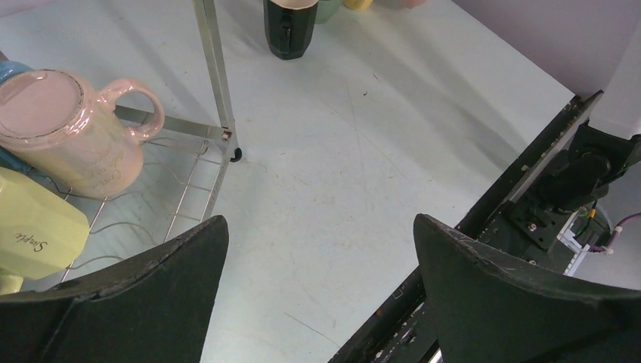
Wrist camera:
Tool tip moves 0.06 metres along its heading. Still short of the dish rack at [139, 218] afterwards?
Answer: Yes
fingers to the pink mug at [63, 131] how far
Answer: ~250 millimetres
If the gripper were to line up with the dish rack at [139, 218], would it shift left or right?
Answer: Left
